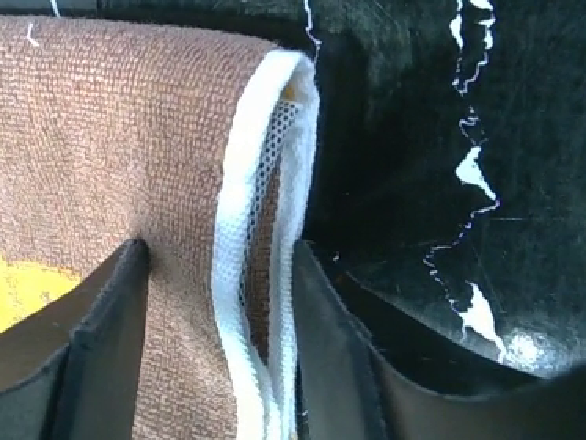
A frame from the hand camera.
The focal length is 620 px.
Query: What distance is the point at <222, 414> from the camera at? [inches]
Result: It's 5.8 in away.
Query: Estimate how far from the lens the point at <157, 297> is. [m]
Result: It's roughly 0.148 m from the lens.
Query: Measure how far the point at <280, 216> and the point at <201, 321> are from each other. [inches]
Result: ~1.2 in
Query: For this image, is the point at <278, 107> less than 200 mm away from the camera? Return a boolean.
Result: True
